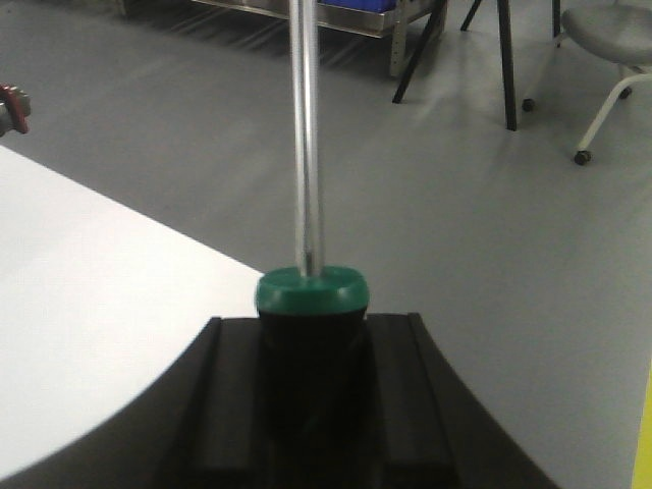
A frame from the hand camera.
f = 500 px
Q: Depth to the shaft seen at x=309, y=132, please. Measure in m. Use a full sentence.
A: In camera coordinates, the shaft seen at x=309, y=132 has a depth of 0.11 meters.
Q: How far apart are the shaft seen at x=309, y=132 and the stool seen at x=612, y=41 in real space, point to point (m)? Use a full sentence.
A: The real-world distance between the shaft seen at x=309, y=132 and the stool seen at x=612, y=41 is approximately 2.10 meters.
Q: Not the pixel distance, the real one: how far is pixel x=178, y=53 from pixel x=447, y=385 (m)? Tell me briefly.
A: Straight-line distance, pixel x=178, y=53 to pixel x=447, y=385: 3.11 meters.
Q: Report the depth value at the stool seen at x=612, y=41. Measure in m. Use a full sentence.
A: The distance from the camera to the stool seen at x=612, y=41 comes out to 1.81 meters.
